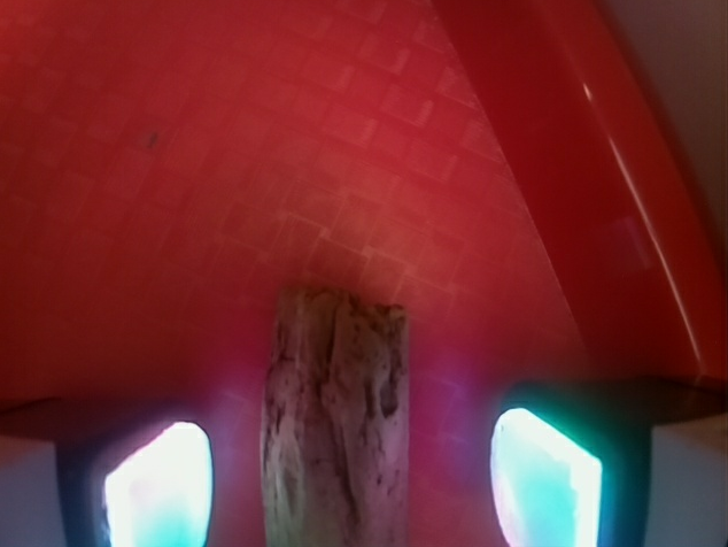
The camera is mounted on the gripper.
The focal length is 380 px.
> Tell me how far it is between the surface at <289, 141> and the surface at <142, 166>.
~3.3 centimetres.
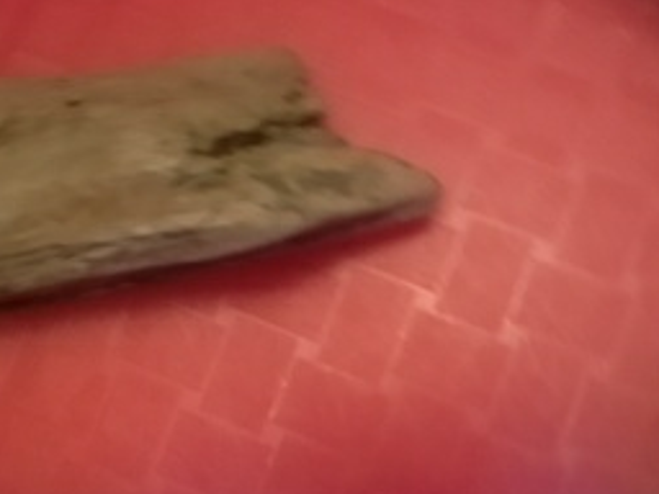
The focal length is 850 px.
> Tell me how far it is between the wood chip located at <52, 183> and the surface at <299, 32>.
~3.1 centimetres.
